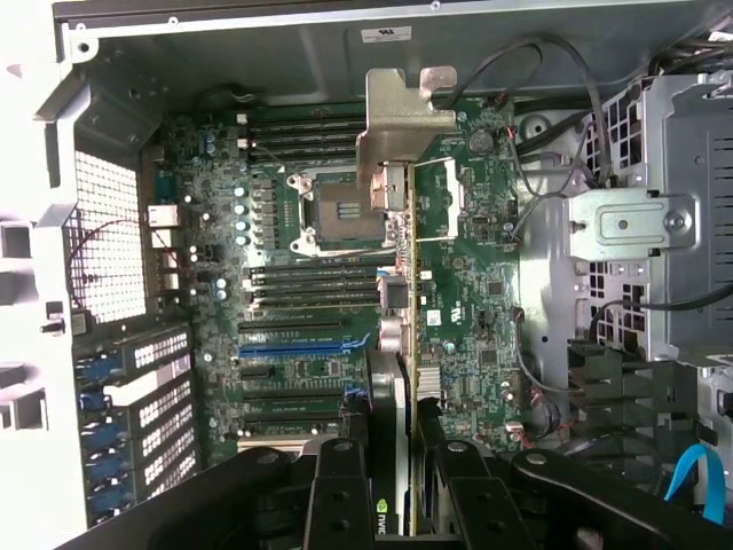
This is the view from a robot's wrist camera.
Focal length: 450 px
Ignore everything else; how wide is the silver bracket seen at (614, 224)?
~4.8 cm
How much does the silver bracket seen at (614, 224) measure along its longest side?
~8.8 cm
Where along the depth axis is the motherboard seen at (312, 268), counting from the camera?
~38.6 cm
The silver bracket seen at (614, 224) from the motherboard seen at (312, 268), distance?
~23.1 cm
